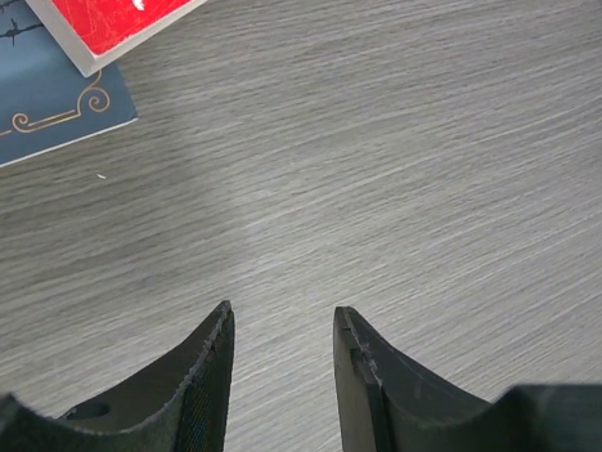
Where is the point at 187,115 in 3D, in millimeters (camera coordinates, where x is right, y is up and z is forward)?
(-46, 44, 206)

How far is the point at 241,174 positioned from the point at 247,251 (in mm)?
34

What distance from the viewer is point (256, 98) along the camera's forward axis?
216 mm

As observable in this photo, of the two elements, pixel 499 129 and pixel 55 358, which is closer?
pixel 55 358

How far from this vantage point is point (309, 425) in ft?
0.802

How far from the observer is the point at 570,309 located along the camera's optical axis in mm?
308

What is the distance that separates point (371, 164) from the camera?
0.241 meters

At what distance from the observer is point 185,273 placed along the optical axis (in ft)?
0.696

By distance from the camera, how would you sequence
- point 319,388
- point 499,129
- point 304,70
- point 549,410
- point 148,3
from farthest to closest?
1. point 499,129
2. point 319,388
3. point 304,70
4. point 148,3
5. point 549,410

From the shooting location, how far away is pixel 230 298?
0.221 m

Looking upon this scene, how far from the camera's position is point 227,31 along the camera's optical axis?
0.208m

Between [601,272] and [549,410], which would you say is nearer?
[549,410]

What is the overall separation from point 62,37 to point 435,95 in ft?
0.553

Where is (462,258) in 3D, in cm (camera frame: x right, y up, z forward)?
(8.6, -1.7, 27.0)

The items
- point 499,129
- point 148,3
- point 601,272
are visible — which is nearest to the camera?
point 148,3

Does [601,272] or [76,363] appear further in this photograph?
[601,272]

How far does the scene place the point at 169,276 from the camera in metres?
0.210

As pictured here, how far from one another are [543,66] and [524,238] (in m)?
0.094

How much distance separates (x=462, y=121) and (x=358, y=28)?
7.2cm

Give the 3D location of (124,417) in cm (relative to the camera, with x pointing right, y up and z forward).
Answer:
(-2.5, -2.7, 6.8)

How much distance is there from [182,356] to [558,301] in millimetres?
271

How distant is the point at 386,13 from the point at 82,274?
0.574ft

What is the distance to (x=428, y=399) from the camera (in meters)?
0.077
